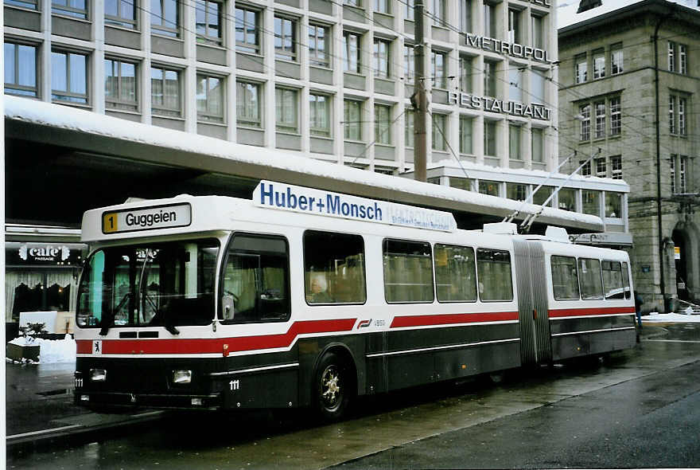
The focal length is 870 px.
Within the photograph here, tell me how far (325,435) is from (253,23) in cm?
2754

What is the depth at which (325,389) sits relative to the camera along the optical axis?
437 inches

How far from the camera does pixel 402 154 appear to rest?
134 feet

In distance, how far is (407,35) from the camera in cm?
3862

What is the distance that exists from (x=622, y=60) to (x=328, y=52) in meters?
25.6

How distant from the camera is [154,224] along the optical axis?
996 centimetres

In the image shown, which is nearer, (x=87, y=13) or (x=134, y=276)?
(x=134, y=276)

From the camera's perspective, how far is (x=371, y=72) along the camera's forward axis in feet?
129

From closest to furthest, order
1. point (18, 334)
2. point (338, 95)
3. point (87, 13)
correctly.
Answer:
point (18, 334)
point (87, 13)
point (338, 95)

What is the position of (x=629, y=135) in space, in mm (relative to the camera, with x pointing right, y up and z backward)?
(17862, 6327, -55594)

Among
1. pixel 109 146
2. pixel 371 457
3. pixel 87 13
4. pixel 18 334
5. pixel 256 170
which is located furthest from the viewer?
pixel 87 13

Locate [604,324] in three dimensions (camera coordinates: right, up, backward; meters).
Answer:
(5.76, -2.02, -19.66)

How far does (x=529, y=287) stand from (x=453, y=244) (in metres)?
3.22

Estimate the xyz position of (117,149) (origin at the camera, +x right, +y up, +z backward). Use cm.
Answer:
(-341, 125, -1275)

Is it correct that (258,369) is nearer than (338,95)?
Yes

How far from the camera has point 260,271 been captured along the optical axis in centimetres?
1006

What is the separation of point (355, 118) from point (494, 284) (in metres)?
24.9

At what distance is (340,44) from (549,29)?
35.4ft

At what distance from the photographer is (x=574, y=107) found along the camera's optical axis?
5862 centimetres

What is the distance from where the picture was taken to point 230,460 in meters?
8.72

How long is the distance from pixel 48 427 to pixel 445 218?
6825mm

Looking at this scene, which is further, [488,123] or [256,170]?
[488,123]

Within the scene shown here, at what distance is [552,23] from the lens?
4062 cm
